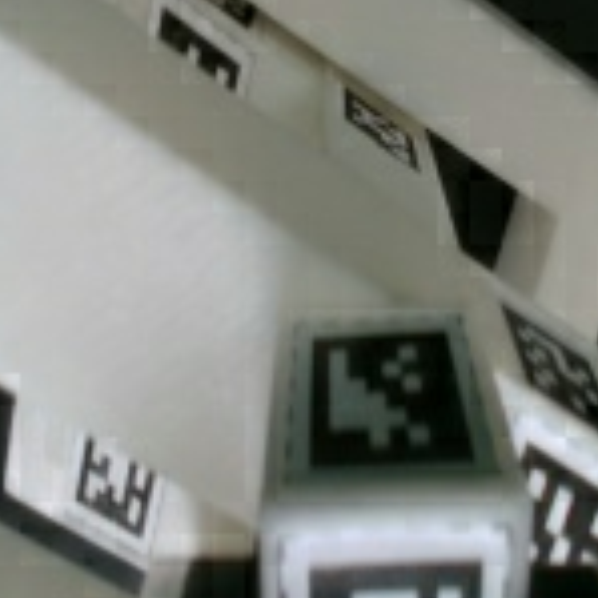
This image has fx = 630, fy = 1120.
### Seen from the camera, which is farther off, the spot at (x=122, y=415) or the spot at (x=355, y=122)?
spot at (x=355, y=122)

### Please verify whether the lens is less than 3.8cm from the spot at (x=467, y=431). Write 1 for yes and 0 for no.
0

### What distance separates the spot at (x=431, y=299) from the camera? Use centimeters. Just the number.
10.8

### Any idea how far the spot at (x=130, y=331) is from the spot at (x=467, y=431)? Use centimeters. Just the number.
5.5

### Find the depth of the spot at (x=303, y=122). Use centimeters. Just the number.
15.8

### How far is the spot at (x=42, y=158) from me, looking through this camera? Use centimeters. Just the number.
9.7

